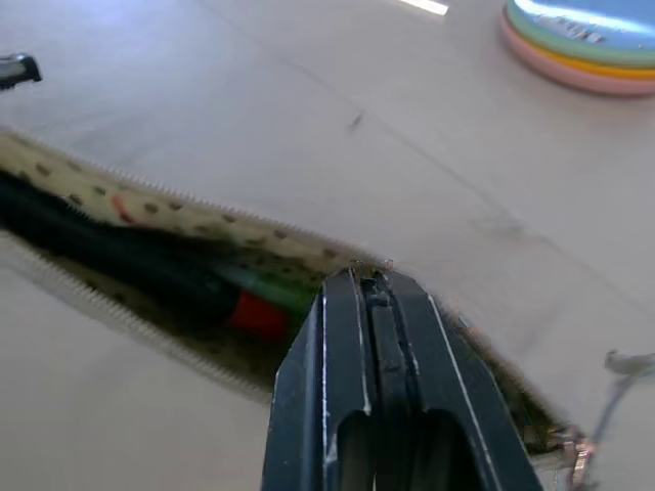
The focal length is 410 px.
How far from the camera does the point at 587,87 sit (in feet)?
1.163

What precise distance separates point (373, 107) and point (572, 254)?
19.2 centimetres

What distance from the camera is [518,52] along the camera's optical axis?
386 mm

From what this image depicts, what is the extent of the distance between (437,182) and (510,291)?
96 millimetres

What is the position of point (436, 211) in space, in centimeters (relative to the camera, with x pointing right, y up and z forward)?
(8.0, 2.4, 28.2)

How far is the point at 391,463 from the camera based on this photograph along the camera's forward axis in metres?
0.061

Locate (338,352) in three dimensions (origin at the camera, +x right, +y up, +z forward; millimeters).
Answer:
(2, -17, 63)

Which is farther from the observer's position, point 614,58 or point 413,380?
point 614,58

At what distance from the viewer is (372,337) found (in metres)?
0.067

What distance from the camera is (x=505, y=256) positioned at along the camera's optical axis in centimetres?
26.1

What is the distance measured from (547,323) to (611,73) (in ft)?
0.796

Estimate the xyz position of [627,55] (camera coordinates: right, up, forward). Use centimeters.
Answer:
(25.2, 15.6, 32.9)

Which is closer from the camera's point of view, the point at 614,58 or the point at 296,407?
the point at 296,407

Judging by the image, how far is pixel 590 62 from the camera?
13.40 inches

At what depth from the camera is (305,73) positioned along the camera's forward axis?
375 mm

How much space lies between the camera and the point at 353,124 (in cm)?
33.3

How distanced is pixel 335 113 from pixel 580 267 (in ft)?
0.710

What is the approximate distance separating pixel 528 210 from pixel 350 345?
0.868ft

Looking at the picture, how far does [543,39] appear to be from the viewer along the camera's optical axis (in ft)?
1.189
